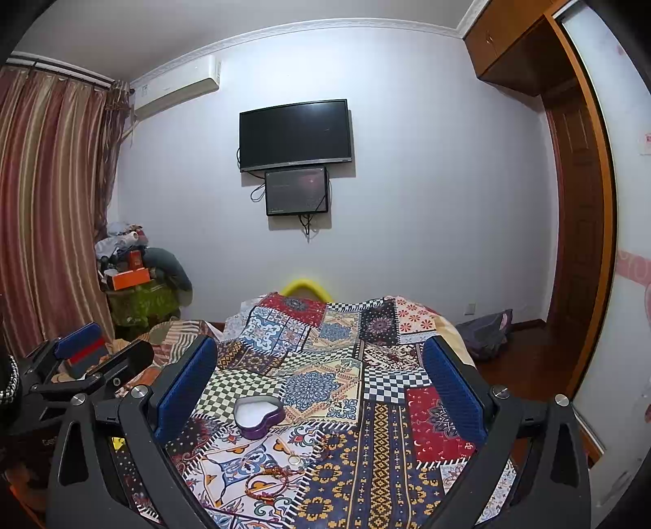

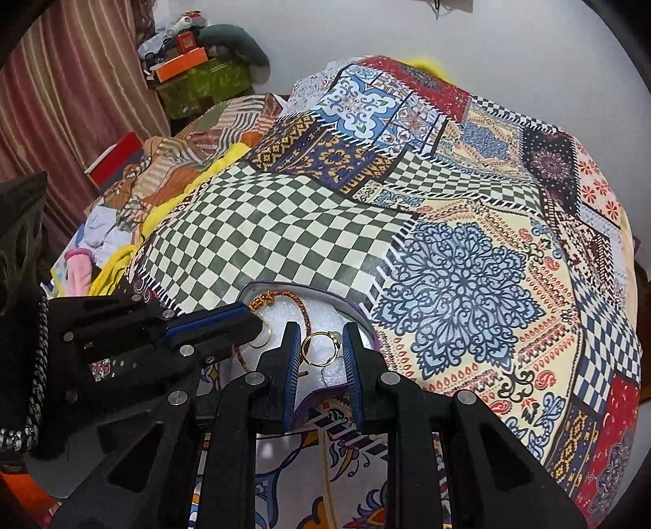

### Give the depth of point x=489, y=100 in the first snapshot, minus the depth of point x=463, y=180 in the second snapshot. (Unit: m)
0.96 m

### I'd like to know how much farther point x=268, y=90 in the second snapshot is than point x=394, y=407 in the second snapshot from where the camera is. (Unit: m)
about 1.23 m

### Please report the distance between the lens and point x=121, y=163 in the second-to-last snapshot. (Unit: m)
about 1.65 m

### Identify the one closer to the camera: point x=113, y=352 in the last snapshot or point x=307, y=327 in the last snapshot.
point x=113, y=352 in the last snapshot

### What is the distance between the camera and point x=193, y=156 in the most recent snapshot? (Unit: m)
about 0.69 m

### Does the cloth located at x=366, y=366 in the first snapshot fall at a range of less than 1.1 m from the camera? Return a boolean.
true

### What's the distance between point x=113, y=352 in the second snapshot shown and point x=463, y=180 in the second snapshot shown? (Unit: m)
about 0.38 m

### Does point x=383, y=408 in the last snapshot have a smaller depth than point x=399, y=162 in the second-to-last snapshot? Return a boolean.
true

